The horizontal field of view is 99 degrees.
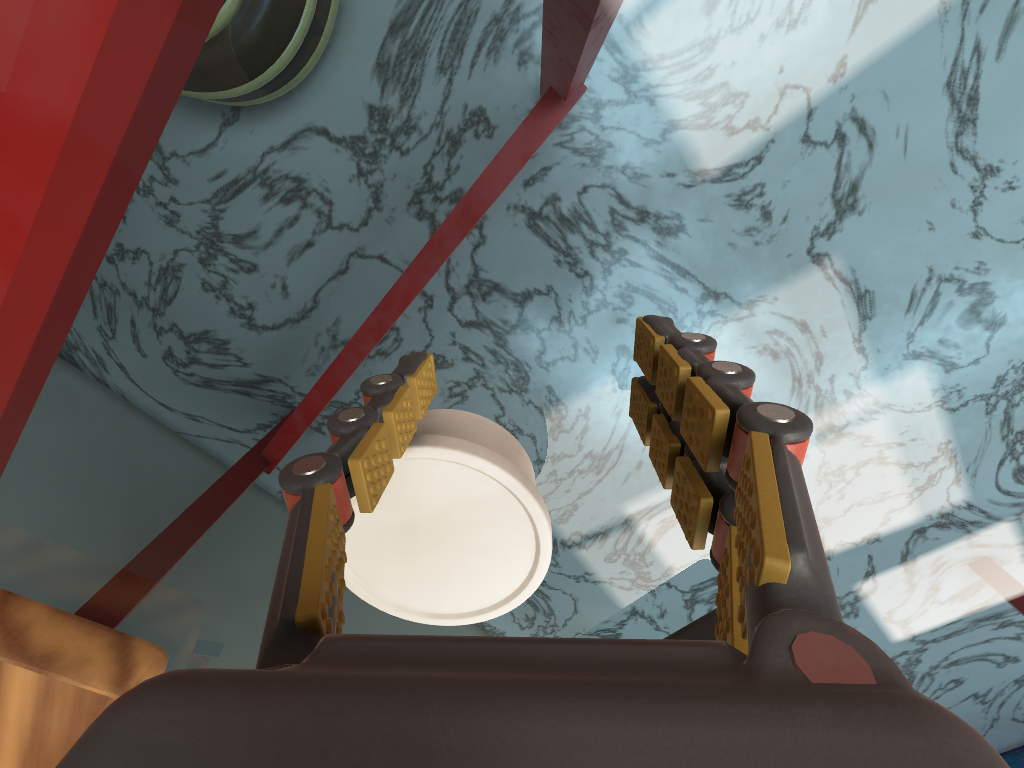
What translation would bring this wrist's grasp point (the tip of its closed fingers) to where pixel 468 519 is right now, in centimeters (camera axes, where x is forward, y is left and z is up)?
(1.1, 2.6, -5.5)

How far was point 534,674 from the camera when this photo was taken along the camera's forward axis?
0.05 metres

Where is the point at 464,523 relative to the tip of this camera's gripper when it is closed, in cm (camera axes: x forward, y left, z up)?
(1.2, 2.7, -5.7)

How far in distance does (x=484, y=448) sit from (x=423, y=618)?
95 mm

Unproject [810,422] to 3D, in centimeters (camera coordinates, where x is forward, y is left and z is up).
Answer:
(9.4, -6.4, -0.8)

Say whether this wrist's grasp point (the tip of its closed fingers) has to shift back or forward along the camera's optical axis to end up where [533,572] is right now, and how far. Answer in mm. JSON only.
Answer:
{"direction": "forward", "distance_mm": 20}

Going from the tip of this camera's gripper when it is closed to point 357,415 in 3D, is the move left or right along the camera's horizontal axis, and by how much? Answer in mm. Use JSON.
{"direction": "left", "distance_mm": 54}

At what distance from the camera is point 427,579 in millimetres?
196

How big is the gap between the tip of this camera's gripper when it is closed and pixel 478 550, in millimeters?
76

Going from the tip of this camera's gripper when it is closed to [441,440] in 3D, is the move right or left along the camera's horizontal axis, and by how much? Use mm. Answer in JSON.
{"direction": "left", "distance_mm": 35}

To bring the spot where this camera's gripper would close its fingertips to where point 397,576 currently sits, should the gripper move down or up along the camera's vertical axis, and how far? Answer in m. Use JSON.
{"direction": "down", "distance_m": 0.085}

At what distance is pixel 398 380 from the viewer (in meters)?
0.16

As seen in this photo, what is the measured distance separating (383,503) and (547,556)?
0.07 meters

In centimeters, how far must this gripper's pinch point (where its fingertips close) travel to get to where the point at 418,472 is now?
5.6

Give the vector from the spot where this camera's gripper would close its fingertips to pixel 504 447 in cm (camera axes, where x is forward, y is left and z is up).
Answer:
(2.3, 1.1, -2.7)

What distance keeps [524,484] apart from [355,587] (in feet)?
0.32

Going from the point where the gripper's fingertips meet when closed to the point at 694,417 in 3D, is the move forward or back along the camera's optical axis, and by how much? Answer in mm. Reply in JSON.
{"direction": "back", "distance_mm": 55}

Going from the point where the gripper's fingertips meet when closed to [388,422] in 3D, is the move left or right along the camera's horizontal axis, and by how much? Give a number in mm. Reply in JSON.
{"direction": "left", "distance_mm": 47}

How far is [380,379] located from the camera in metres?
0.16

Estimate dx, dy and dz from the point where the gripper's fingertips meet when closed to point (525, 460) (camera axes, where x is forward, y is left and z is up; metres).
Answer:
(0.035, 0.002, -0.034)
